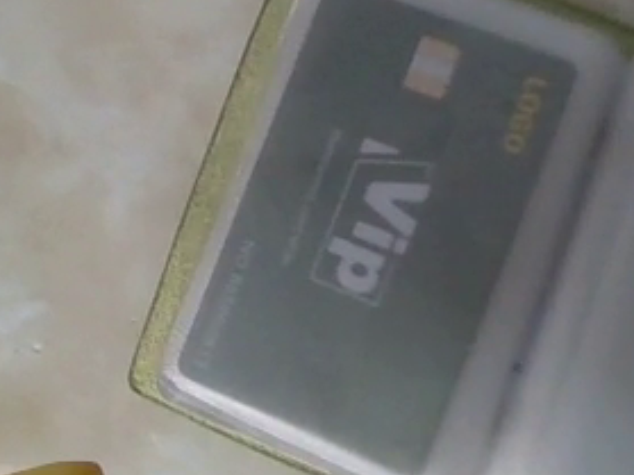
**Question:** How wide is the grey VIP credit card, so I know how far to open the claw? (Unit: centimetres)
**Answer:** approximately 5.3 centimeters

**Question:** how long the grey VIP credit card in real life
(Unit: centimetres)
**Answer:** approximately 8.6 centimeters

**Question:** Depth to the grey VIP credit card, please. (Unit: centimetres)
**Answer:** approximately 17.6 centimeters

